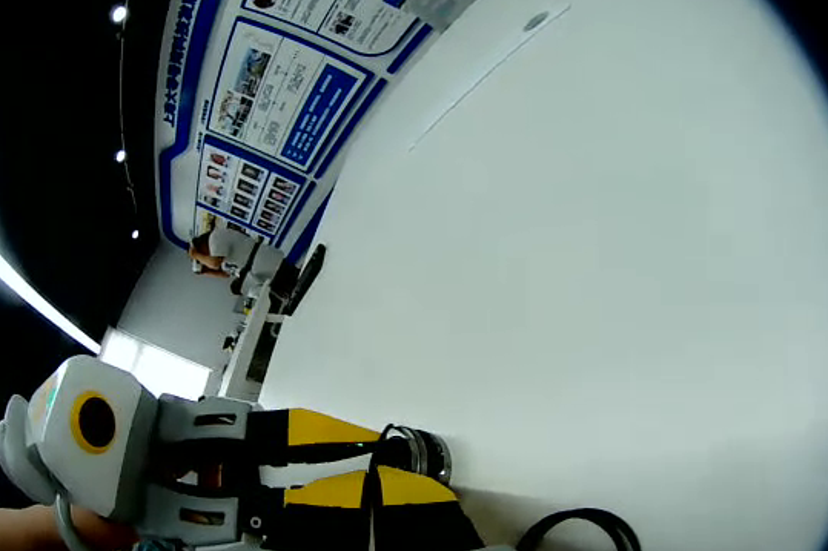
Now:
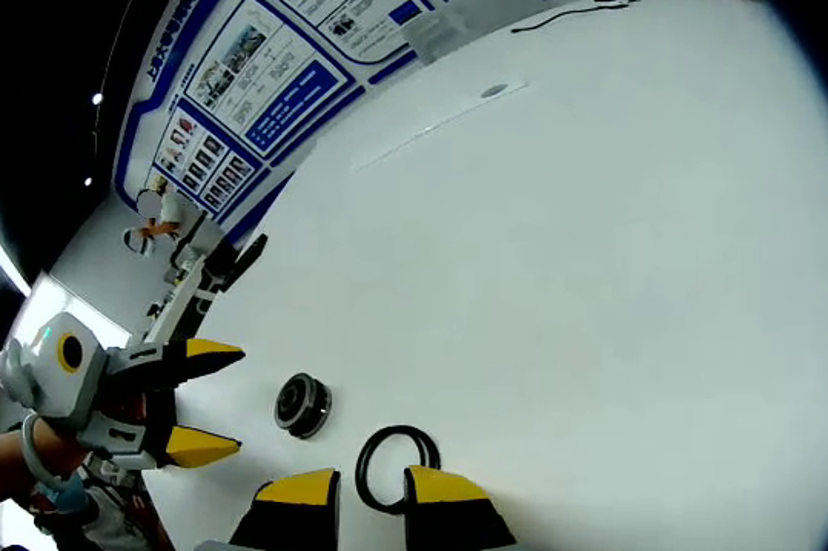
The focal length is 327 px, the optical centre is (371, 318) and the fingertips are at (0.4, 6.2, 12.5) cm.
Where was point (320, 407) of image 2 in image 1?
[438, 468]
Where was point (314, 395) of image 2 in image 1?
[425, 454]
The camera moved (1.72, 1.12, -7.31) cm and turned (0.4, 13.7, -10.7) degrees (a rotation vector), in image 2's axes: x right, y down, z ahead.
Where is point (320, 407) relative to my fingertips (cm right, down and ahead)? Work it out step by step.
Match in image 1: (438, 468)
Lens distortion: too large to triangulate
Depth by eye ~ 20.4 cm
Right of the camera ~ -3.3 cm
Down from the camera ~ 5.8 cm
Offset = (right, down, depth) - fingertips = (-3.3, 5.8, 20.4) - (0.4, 6.2, 12.5) = (-3.7, -0.4, 7.9) cm
Is that point where the fingertips would close? no
